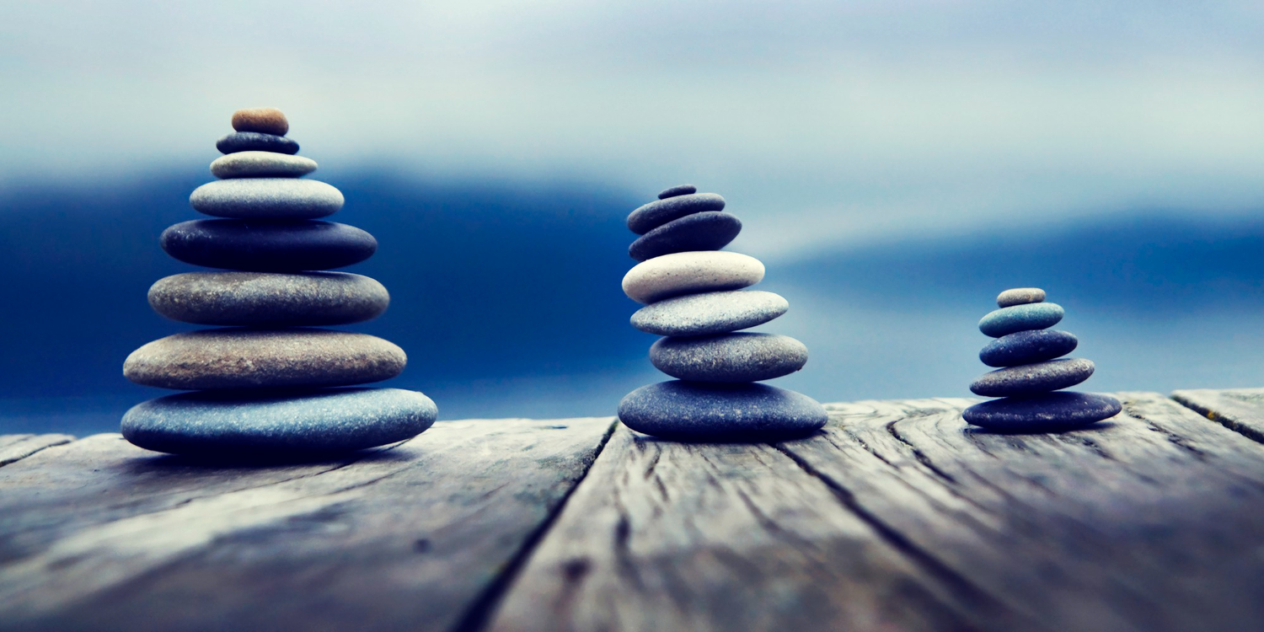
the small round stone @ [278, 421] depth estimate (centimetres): 34.7
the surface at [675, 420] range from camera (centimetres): 39.9
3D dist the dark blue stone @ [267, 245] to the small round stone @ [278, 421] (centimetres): 9.3
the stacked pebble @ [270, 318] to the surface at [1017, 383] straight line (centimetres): 38.8
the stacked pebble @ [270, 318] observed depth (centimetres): 37.5
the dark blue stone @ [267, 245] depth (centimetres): 37.9
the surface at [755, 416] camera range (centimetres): 39.4
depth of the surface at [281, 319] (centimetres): 37.9
